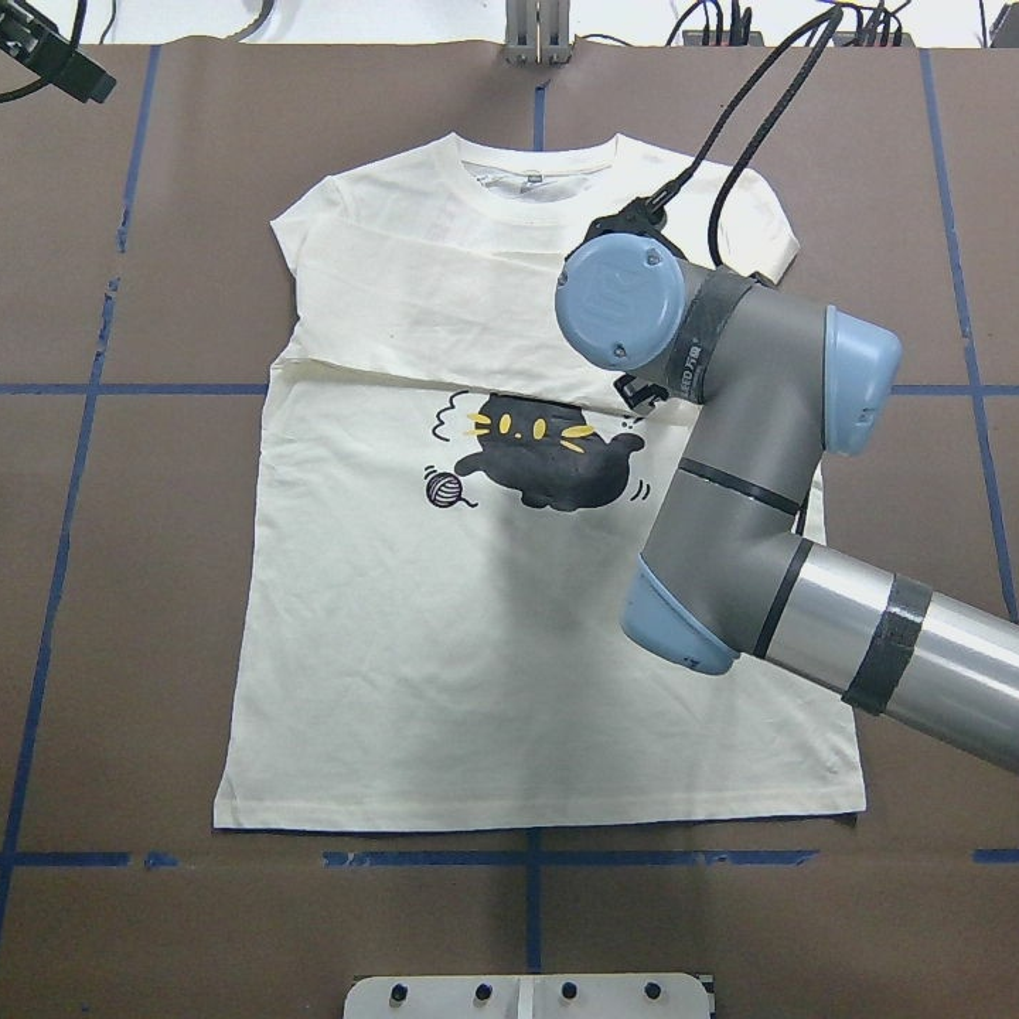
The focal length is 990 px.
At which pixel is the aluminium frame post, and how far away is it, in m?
(537, 31), 0.991 m
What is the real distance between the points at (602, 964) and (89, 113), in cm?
93.2
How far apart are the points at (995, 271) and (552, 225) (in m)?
0.425
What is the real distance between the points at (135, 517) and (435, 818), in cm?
36.7
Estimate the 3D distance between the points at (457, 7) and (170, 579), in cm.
79.2
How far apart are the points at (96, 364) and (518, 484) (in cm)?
40.3
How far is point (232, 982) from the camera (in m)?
0.727
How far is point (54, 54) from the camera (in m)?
0.628
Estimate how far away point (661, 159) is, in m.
0.982
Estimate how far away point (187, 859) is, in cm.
75.6
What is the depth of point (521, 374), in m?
0.893
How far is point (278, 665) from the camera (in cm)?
80.3
